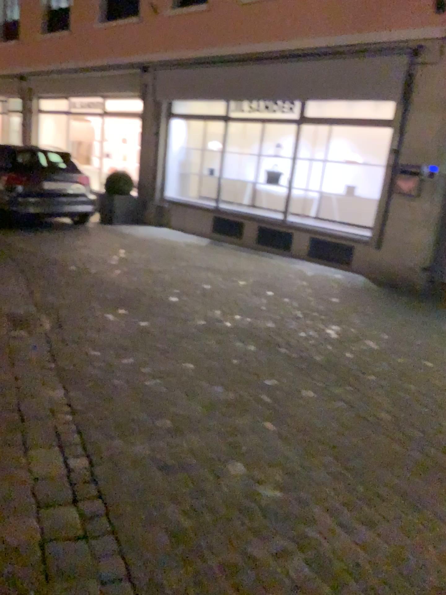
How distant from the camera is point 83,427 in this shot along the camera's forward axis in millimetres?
2570

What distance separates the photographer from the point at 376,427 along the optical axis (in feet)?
9.26

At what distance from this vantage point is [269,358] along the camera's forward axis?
3.76 m

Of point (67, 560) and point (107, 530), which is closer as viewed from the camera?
point (67, 560)

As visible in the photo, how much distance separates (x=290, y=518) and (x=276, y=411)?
0.94 meters

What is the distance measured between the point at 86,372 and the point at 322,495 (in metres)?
1.75

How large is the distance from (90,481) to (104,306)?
2.63 meters

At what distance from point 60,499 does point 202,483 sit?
0.60 m

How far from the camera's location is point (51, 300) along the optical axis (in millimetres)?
4699

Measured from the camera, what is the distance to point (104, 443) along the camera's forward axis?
2441mm

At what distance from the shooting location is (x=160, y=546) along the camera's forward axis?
6.03 ft

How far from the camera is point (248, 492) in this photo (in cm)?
217

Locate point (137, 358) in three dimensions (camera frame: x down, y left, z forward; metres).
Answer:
(0.48, 0.61, 3.56)

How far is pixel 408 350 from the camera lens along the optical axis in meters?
4.16

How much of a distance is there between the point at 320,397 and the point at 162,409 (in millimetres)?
1019

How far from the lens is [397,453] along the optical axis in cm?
256

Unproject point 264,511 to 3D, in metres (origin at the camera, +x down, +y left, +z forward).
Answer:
(0.91, -0.18, 2.06)

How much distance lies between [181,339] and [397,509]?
2230mm

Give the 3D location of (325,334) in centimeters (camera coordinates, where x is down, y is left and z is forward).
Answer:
(39, -91, 439)
